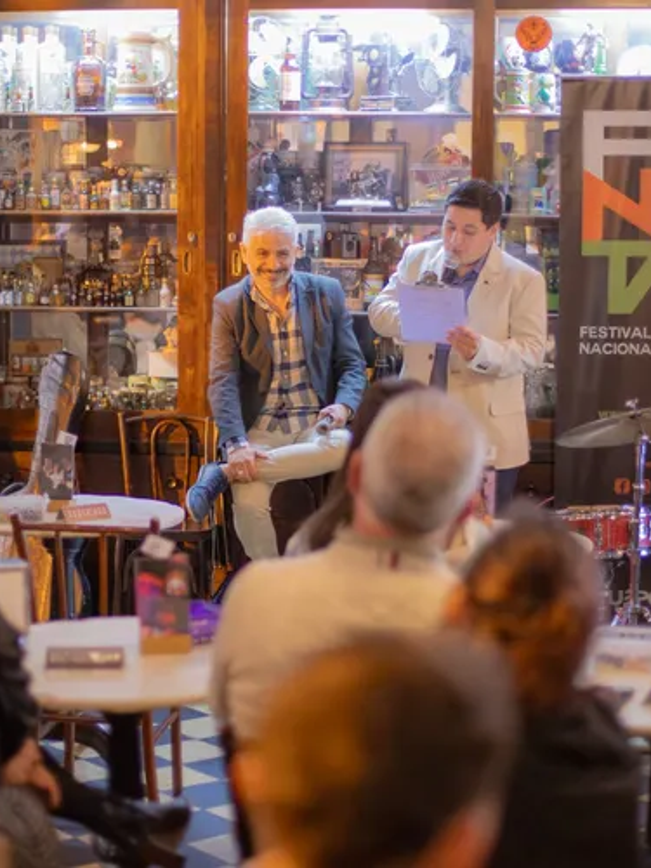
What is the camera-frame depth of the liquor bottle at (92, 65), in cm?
548.8
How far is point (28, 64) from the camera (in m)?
5.504
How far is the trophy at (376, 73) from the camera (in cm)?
541.0
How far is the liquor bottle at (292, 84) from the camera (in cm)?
538.3
